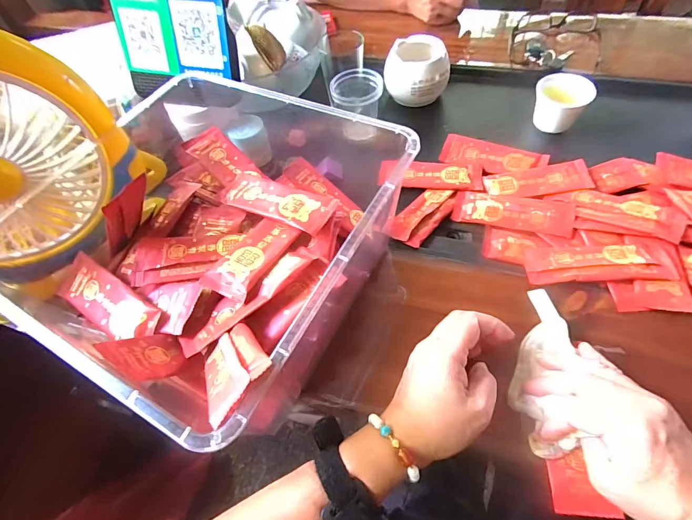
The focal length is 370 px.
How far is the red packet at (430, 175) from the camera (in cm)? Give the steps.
Endpoints: (378, 172), (481, 178)
True span ≈ 14.1 cm
Span in pixels = sqrt((481 - 378)^2 + (178 - 172)^2) = 103 px
Distance from the camera = focal length * true span / span in pixels = 370 * 14.1 / 103 = 50.7 cm
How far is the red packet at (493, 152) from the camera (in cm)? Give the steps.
Endpoints: (444, 140), (547, 164)
True span ≈ 14.5 cm
Span in pixels = sqrt((547 - 444)^2 + (164 - 140)^2) = 106 px
Distance from the camera = focal length * true span / span in pixels = 370 * 14.5 / 106 = 50.6 cm
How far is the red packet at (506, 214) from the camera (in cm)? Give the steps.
Endpoints: (455, 204), (574, 221)
True span ≈ 14.9 cm
Span in pixels = sqrt((574 - 455)^2 + (221 - 204)^2) = 120 px
Distance from the camera = focal length * true span / span in pixels = 370 * 14.9 / 120 = 45.9 cm
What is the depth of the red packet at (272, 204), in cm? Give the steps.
Endpoints: (231, 184), (329, 219)
True span ≈ 10.9 cm
Span in pixels = sqrt((329 - 231)^2 + (219 - 184)^2) = 104 px
Distance from the camera = focal length * true span / span in pixels = 370 * 10.9 / 104 = 38.8 cm
